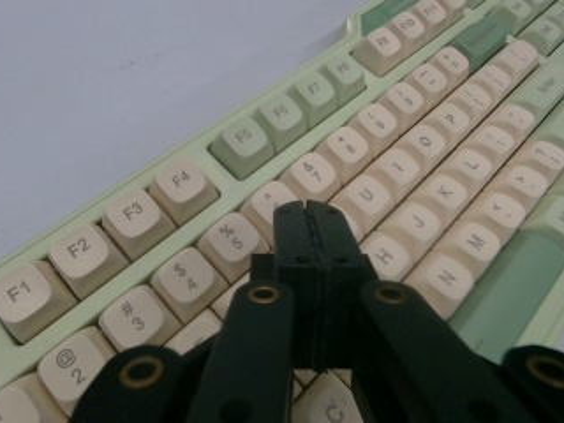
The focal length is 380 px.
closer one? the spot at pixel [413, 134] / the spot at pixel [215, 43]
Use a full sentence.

The nearer to the camera, of the spot at pixel [413, 134] and the spot at pixel [215, 43], is the spot at pixel [413, 134].

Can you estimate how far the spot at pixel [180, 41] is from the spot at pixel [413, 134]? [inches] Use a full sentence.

The real-world distance between the spot at pixel [413, 134] and the spot at pixel [180, 41] is approximately 5.8 inches.

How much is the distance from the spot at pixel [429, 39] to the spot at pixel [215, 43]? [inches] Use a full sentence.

Going straight from the spot at pixel [429, 39] to the spot at pixel [215, 43] covers 4.6 inches.

